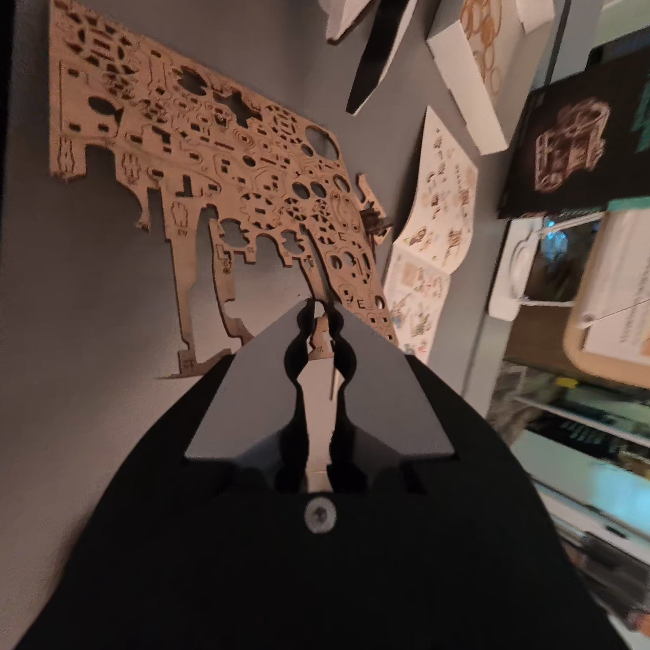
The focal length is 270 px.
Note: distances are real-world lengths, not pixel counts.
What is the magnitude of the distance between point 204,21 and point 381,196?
0.180 metres

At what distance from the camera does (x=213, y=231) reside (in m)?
0.133

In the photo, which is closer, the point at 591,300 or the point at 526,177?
the point at 591,300

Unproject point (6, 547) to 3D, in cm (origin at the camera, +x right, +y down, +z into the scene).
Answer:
(-17.7, 12.4, 15.2)

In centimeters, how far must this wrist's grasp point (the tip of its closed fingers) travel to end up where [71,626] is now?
13.2

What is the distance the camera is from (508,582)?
4.2 centimetres

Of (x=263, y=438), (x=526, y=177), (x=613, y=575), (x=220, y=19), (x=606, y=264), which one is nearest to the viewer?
(x=263, y=438)

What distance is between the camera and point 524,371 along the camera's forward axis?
3.540 metres

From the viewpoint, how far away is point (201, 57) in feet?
0.524

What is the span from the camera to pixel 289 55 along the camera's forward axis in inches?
7.51

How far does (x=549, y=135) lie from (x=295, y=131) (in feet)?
1.435

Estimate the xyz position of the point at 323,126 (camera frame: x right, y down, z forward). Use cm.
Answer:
(-0.1, -16.0, 21.9)

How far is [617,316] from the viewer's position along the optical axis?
1.266 ft

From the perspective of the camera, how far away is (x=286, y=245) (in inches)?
7.89

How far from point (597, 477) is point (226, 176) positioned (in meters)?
5.050

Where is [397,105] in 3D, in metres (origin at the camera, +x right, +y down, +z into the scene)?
(0.071, -0.213, 0.265)

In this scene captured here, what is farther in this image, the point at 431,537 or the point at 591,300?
the point at 591,300

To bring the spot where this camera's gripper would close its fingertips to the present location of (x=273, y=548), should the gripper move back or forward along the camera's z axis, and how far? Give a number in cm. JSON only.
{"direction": "back", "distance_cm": 10.7}

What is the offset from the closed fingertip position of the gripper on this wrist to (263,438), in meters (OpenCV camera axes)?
(-0.014, 0.041, -0.086)

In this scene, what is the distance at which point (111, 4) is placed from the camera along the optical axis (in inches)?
5.27

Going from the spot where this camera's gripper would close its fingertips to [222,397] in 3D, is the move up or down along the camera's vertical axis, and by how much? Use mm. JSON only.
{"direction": "down", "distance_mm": 34}

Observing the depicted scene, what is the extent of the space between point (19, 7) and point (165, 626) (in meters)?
0.225

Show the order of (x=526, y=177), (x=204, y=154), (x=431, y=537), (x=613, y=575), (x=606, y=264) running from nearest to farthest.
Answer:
(x=431, y=537), (x=204, y=154), (x=606, y=264), (x=526, y=177), (x=613, y=575)

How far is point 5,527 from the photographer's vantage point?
150 millimetres

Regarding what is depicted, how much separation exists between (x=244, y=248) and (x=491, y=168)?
1.433 feet

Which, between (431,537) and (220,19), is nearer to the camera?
(431,537)

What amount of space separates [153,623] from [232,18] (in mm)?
262
